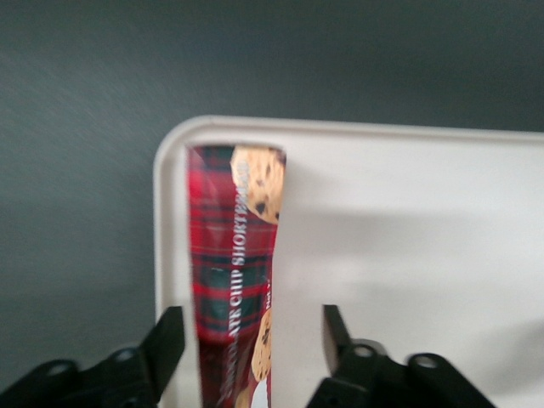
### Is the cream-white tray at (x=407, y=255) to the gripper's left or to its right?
right

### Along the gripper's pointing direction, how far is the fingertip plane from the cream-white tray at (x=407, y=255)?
8 centimeters

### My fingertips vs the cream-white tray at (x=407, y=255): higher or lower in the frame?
lower

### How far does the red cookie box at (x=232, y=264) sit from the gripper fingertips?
5 centimeters

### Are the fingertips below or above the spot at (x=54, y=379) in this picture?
above

